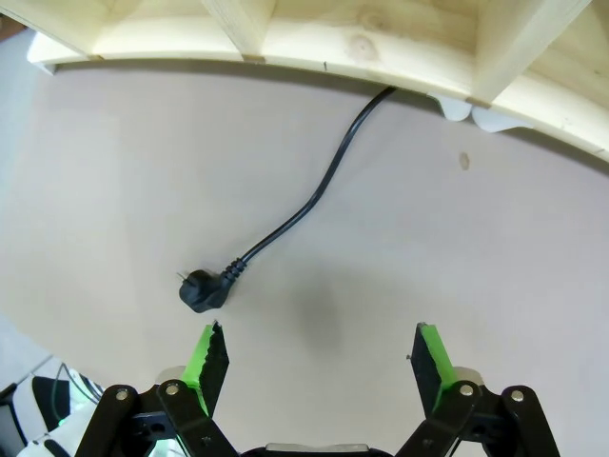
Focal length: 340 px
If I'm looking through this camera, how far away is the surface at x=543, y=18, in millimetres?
114
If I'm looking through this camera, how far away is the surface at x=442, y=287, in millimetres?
296
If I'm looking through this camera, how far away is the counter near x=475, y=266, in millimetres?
291
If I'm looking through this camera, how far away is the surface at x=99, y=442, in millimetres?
67
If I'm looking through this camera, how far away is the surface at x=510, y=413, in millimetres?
74
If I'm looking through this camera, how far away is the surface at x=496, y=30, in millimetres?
173
